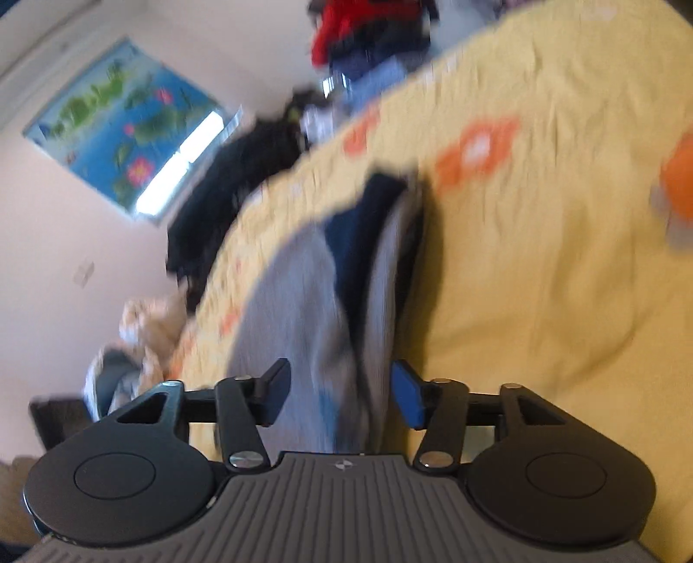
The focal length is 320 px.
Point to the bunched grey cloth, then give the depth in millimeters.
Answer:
[303,312], 259 millimeters

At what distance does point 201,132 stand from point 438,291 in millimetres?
2680

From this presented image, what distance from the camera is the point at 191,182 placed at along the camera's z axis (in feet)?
7.151

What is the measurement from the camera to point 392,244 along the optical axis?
0.663ft

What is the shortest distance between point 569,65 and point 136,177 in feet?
8.244

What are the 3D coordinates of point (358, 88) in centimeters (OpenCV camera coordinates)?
(4.6, -58.4, 81.0)

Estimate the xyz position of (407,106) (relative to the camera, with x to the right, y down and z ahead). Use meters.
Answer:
(0.104, -0.294, 0.454)

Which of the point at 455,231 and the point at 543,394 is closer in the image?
the point at 543,394

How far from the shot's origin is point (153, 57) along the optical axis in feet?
6.290

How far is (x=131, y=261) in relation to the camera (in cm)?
188.2

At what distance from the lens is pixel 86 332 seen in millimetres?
1627

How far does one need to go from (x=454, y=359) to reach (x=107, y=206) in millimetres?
2434

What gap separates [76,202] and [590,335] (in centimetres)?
256.8

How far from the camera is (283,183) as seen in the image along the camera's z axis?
0.786m

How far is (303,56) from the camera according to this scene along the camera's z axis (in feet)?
7.146

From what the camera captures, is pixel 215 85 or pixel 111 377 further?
pixel 215 85

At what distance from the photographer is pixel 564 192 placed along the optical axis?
16.2cm

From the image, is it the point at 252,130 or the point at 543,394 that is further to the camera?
the point at 252,130
